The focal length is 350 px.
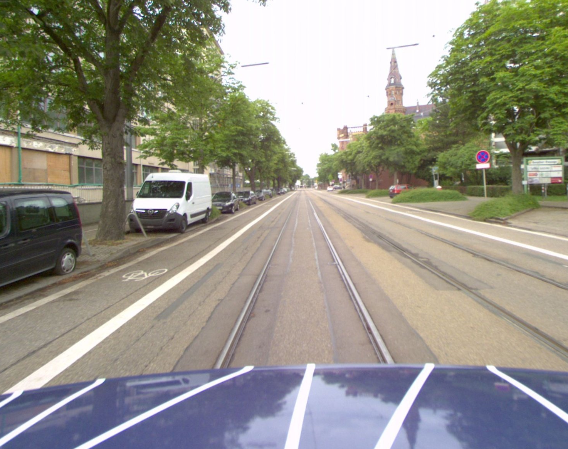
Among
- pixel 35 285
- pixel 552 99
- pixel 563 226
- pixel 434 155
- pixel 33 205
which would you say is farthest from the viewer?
pixel 434 155

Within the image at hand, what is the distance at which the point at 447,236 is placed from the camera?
1050 centimetres

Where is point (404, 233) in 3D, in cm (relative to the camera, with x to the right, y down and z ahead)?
(405, 27, 1139)

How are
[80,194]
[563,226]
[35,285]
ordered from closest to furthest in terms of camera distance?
1. [35,285]
2. [563,226]
3. [80,194]

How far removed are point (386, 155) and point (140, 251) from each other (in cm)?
3583

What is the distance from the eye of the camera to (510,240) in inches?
383

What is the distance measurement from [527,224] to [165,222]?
13.7 meters

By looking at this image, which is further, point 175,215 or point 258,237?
point 175,215

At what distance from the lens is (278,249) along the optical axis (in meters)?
9.86

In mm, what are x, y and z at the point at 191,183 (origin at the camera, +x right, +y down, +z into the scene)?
(-3858, -1821, 15236)

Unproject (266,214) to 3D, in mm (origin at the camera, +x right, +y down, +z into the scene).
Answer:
(-975, -699, 22141)

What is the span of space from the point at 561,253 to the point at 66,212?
11032mm

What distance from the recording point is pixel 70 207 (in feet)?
26.4

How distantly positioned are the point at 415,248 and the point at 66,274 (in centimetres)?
794

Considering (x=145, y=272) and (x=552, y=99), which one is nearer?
(x=145, y=272)

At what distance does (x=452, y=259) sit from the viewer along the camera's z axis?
7414 mm

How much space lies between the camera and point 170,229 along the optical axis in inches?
531

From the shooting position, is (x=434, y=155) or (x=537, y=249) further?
(x=434, y=155)

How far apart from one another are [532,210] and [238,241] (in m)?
14.3

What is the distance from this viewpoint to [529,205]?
53.7ft

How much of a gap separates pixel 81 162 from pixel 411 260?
36.4 metres

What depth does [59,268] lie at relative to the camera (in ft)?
24.9

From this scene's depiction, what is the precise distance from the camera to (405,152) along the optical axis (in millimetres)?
44131
